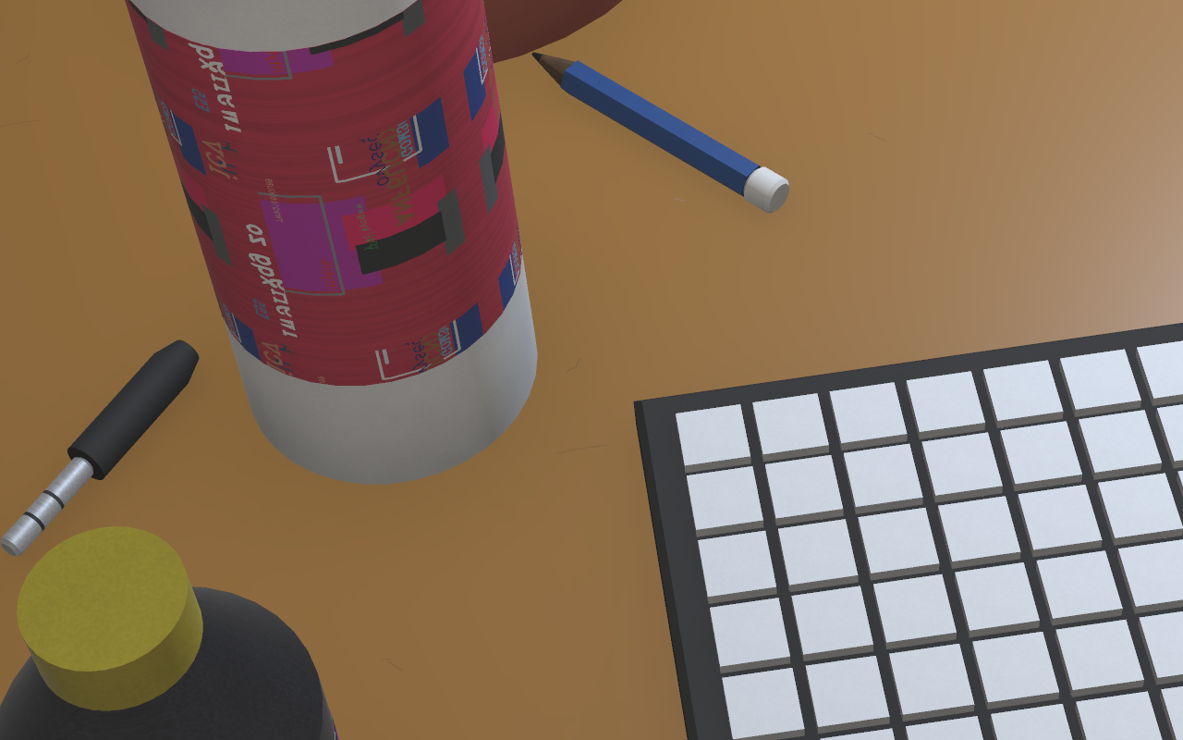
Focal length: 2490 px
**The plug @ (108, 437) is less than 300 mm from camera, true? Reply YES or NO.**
NO

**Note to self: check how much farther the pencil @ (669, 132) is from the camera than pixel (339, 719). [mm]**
Estimated 96 mm.

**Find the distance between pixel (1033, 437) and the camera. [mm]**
I'd estimate 594 mm.

